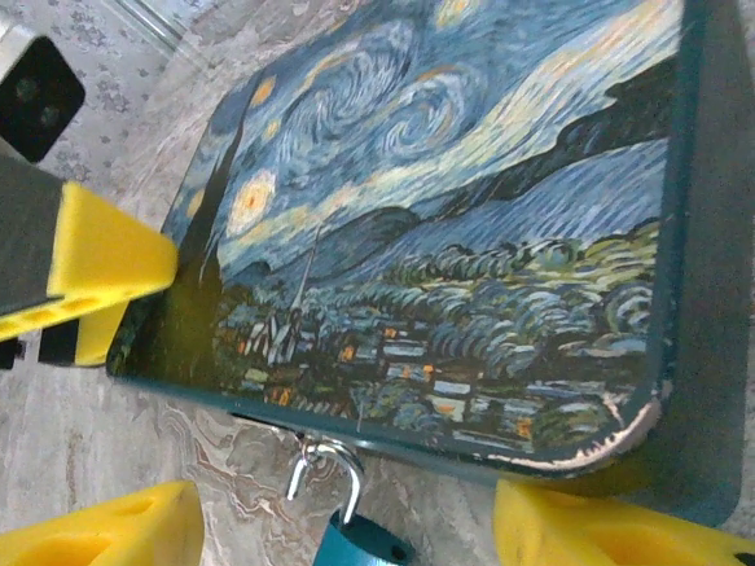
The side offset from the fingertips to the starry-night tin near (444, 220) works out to 17 millimetres to the right.
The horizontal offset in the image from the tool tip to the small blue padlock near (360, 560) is 4 millimetres to the right.
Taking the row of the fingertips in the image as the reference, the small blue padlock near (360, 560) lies below it.
